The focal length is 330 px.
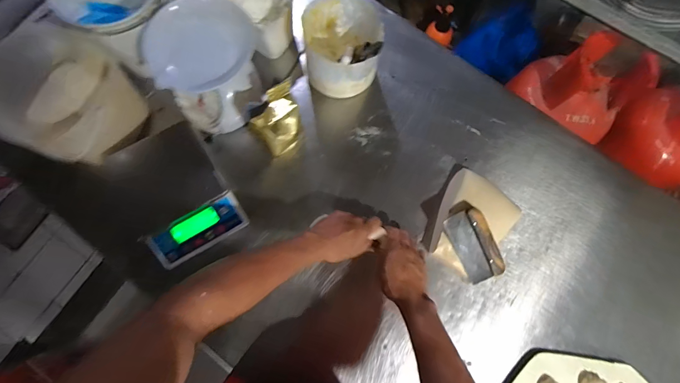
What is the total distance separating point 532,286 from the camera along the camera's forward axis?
2.221 ft

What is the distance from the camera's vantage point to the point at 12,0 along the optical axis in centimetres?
141.0

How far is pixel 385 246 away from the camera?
2.013ft

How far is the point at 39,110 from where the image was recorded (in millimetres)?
647

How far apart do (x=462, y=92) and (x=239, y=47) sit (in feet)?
1.644

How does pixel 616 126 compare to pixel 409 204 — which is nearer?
pixel 409 204

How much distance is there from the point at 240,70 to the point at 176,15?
14.1cm

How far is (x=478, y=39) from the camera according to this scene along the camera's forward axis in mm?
1431

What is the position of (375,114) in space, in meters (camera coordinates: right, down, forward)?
(0.084, -0.180, 0.769)

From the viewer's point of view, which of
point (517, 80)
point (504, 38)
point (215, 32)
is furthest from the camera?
point (504, 38)

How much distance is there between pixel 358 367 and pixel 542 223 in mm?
494

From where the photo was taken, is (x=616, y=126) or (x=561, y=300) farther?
(x=616, y=126)

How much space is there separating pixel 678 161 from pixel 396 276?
103.9 centimetres

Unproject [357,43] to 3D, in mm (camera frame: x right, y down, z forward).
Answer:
(40, -338, 746)

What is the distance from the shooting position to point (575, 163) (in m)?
0.727

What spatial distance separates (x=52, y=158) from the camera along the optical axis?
636 millimetres

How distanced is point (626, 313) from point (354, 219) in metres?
0.591

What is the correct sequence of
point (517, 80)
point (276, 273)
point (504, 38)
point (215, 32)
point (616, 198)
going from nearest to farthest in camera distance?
1. point (276, 273)
2. point (215, 32)
3. point (616, 198)
4. point (517, 80)
5. point (504, 38)

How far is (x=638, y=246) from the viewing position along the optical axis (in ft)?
2.265

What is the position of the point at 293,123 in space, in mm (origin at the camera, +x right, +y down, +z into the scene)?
(-95, -140, 672)

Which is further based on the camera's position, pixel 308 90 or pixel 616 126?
pixel 616 126

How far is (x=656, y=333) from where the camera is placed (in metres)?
0.663

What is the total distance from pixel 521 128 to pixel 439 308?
44.1cm
